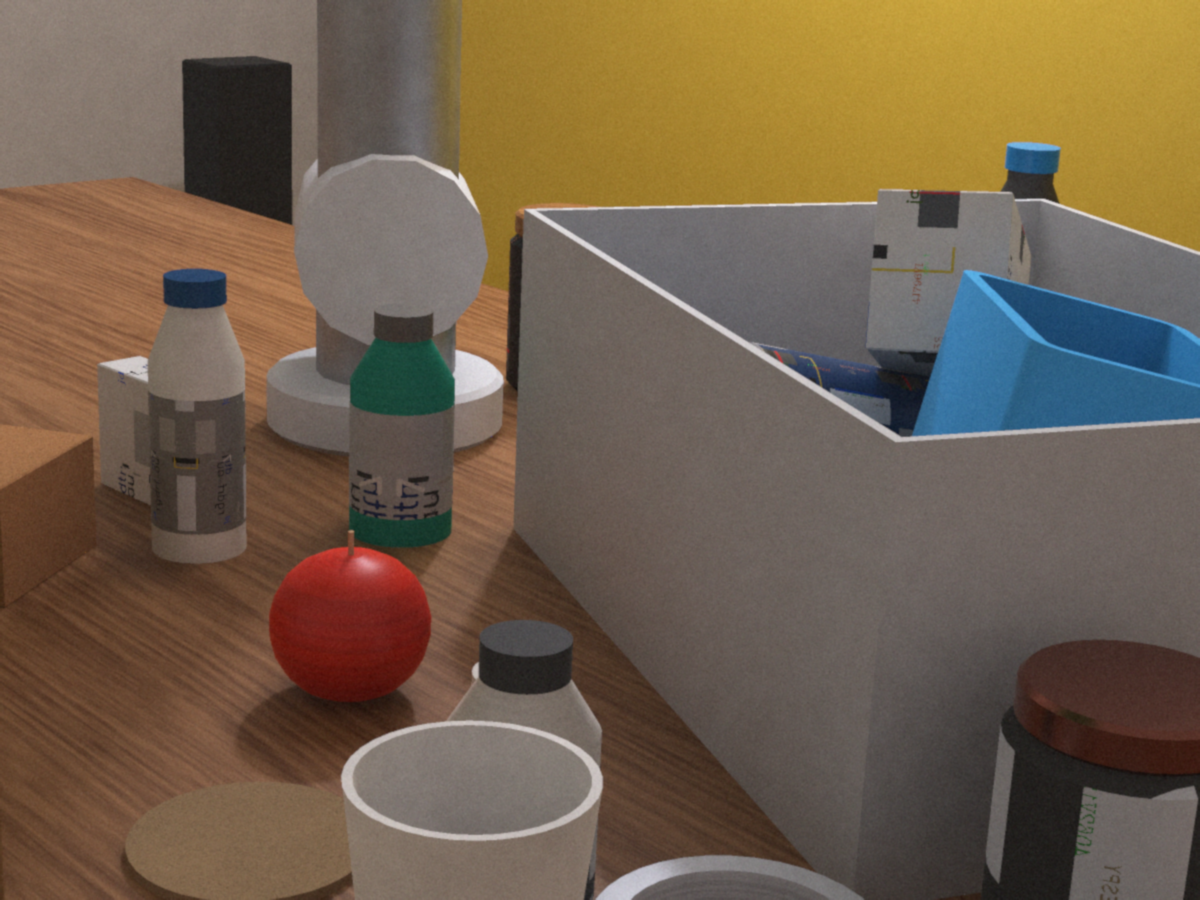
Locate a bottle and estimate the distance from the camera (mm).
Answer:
[197, 424], 951 mm

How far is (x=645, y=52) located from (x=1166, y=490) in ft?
3.894

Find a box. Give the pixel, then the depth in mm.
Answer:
(934, 266), 897 mm

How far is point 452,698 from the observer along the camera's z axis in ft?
2.739

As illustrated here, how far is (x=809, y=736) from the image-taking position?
2.319ft

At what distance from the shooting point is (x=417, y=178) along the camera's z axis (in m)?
1.107

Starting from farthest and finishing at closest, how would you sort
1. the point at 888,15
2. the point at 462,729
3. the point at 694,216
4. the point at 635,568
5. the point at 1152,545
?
the point at 888,15 → the point at 694,216 → the point at 635,568 → the point at 1152,545 → the point at 462,729

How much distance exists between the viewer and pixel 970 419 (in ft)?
2.544

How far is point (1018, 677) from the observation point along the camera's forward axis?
0.626 m

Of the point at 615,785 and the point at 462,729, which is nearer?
the point at 462,729

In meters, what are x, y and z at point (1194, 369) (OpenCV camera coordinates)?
(0.248, -0.034, 0.823)

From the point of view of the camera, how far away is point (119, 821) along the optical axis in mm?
720

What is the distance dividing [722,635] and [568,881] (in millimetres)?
254

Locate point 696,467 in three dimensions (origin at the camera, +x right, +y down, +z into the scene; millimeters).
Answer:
(39, 7, 794)

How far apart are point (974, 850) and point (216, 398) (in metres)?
0.440

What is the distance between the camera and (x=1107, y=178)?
1.452 m

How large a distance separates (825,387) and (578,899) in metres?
0.407

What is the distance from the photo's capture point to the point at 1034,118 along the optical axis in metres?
1.490

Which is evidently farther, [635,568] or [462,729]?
[635,568]
